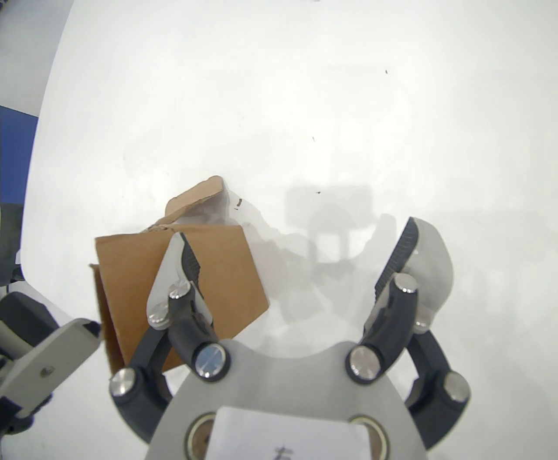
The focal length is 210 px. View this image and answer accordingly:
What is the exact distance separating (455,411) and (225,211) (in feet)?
0.636

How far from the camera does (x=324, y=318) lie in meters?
0.170

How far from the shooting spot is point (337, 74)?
6.93 inches

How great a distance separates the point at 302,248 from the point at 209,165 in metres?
0.128

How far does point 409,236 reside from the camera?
0.296 ft

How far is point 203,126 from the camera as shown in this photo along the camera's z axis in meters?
0.219

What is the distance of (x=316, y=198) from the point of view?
17.7 centimetres

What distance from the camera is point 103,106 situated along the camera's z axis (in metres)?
0.282

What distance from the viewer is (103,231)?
0.266 meters

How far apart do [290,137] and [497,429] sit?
0.881 feet

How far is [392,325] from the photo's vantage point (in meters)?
0.069

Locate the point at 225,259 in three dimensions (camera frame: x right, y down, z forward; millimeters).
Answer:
(-45, 27, 159)

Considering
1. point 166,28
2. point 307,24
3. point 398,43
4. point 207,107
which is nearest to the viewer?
point 398,43

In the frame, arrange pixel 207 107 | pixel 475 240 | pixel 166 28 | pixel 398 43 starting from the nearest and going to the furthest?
pixel 475 240 < pixel 398 43 < pixel 207 107 < pixel 166 28

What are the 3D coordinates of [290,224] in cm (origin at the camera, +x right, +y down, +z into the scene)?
(0.5, 0.1, 18.3)

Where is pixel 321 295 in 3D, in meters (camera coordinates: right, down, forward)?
(0.029, 0.059, 0.172)

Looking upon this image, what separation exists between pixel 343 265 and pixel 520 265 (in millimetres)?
114

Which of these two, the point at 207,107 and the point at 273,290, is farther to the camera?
the point at 207,107

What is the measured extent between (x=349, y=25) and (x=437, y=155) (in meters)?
0.137

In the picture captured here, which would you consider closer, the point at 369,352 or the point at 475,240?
the point at 369,352

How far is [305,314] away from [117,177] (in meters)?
0.285

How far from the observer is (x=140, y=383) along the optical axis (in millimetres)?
63

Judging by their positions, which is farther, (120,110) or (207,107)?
(120,110)
